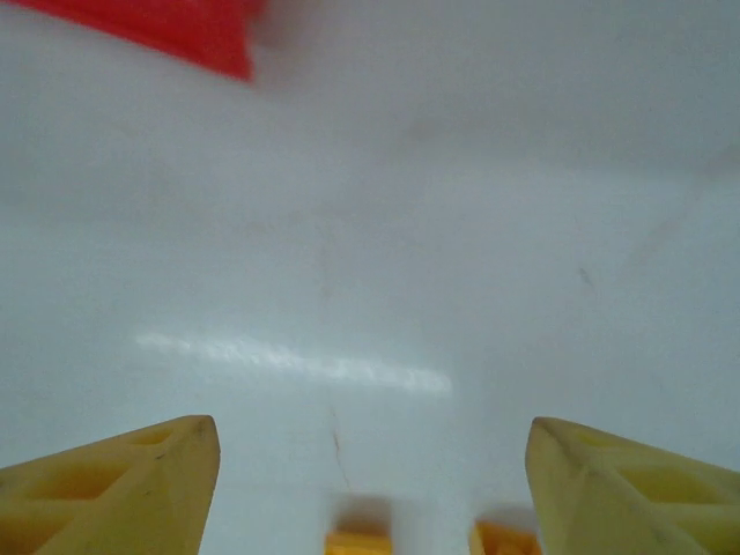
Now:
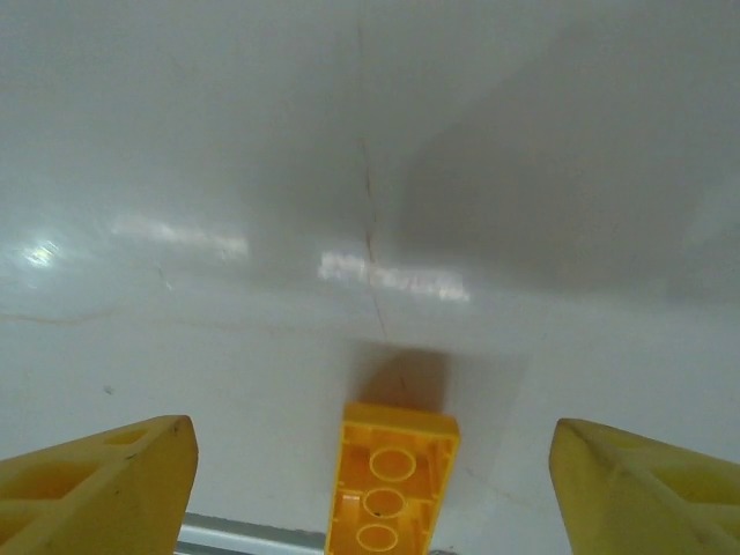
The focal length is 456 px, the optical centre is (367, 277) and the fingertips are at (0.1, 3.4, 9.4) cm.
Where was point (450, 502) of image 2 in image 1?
out of view
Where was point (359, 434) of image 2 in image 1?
[336, 553]
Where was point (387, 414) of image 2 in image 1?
[349, 542]
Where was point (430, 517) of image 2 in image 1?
out of view
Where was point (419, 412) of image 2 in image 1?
[370, 539]
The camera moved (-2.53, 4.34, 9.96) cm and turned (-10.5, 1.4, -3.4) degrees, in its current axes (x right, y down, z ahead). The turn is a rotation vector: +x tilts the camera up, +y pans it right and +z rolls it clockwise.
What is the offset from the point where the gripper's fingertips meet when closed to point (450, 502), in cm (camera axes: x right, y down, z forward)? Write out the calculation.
In image 1: out of view, so can't triangulate
Depth by eye ≈ 16.1 cm
Right of the camera = (x - centre x) * depth / focal length = (450 - 367) * 16.1 / 456 = 2.9 cm
Down from the camera = (y - centre y) * depth / focal length = (502 - 277) * 16.1 / 456 = 7.9 cm
From the fingertips = (right, down, depth) - fingertips = (2.9, 7.9, 16.1) - (0.1, 3.4, 9.4) = (2.8, 4.5, 6.7) cm
If I closed now, would that point be between the fingertips? no
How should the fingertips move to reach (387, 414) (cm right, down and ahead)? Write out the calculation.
In image 1: (349, 542)
Lens distortion: small
With the camera's turn undone = (349, 542) rotated by (10.5, -1.4, 3.4) degrees = (328, 439)
Disparity in x = 328 - 387 = -59 px
Pixels from centre = 328 - 367 = -39 px
Depth = (focal length * move right - pixels from centre * move ahead) / disparity = (456 * (-2.53) - (-39) * 9.96) / (-59) = (-1153.68 - (-388.44)) / (-59) = -765.24 / (-59) = 13.0 cm
Right of the camera = (x - centre x) * depth / focal length = (387 - 367) * 13.0 / 456 = 0.6 cm
Down from the camera = (y - centre y) * depth / focal length = (414 - 277) * 13.0 / 456 = 3.9 cm
From the fingertips = (right, down, depth) - fingertips = (0.6, 3.9, 13.0) - (0.1, 3.4, 9.4) = (0.5, 0.5, 3.6) cm
If I closed now, would that point be between the fingertips? no
